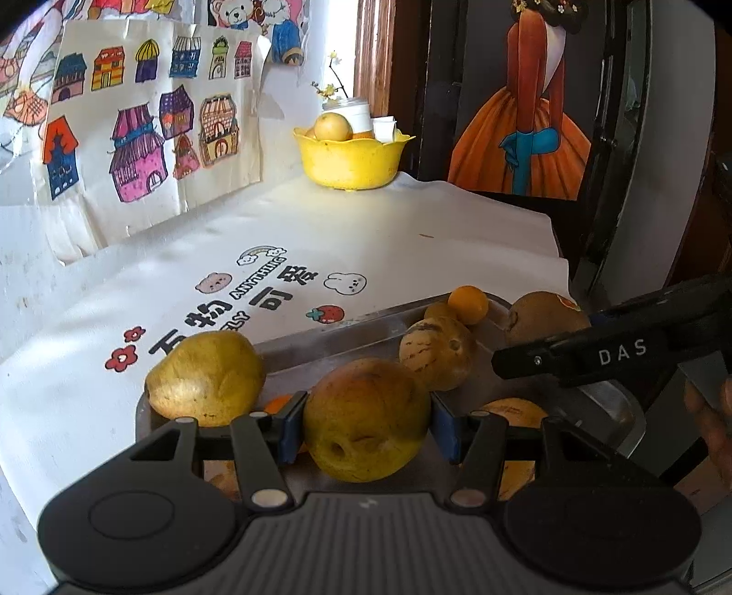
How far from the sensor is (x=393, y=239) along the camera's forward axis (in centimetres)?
41.4

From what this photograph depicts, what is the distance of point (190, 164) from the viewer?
1.200 feet

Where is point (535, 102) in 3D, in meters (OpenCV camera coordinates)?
(0.509, -0.661, 0.793)

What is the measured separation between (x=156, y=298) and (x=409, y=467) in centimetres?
27.6

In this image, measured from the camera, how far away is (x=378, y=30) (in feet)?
1.586

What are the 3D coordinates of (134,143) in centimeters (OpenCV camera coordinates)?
(-26.4, -19.7, 27.6)

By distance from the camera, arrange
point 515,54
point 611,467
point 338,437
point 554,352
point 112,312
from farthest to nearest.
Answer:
point 515,54 → point 112,312 → point 554,352 → point 338,437 → point 611,467

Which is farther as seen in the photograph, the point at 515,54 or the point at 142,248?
the point at 515,54

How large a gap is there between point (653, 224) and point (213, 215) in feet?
5.030

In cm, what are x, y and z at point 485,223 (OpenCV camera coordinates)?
(17.9, -14.4, 48.5)

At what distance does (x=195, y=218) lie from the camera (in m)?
0.417

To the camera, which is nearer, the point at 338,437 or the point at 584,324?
the point at 338,437

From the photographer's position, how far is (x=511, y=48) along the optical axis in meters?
0.673

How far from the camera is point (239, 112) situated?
1.356ft

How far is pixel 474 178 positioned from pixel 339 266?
75.4 cm

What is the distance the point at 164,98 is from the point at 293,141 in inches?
12.40

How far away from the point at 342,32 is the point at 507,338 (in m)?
0.685

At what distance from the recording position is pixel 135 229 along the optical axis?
31.2 cm

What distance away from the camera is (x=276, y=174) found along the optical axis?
559 millimetres

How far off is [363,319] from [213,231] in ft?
0.913

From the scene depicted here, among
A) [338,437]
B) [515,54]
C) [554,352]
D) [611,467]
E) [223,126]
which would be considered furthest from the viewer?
[515,54]

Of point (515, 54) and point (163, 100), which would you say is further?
point (515, 54)

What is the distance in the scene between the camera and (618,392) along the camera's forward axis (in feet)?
0.629
